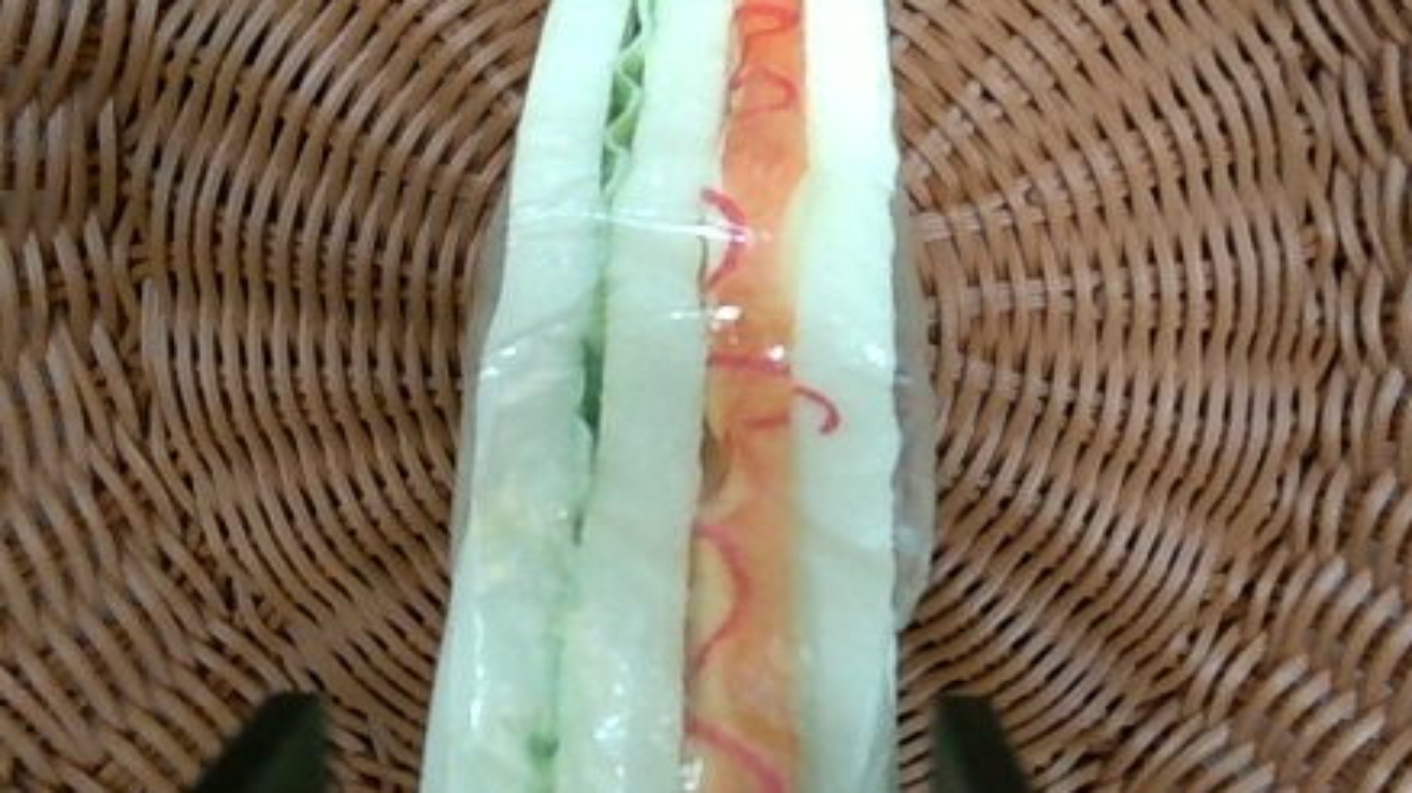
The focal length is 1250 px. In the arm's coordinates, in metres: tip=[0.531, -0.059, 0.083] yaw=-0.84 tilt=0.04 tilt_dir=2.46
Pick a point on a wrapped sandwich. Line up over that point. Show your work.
Wrapped sandwich: at (675, 514)
Spot straight below the gripper: (638, 736)
Offset right in the picture ≈ 0.007 m
Offset up in the picture ≈ 0.037 m
Picture right, in the arm's axes = (cos(yaw), sin(yaw)) = (cos(-0.84), sin(-0.84)) = (0.667, -0.745)
Picture up, in the arm's axes = (-sin(yaw), cos(yaw)) = (0.745, 0.667)
Move = offset right × picture right + offset up × picture up = 0.007 × (0.667, -0.745) + 0.037 × (0.745, 0.667) = (0.032, 0.019) m
Goal = tip + move = (0.531, -0.059) + (0.032, 0.019) = (0.563, -0.040) m
Distance to move = √(0.032² + 0.019²) = 0.037 m
Already lined up (within 0.02 m)? 0.037 ≥ 0.02, so no
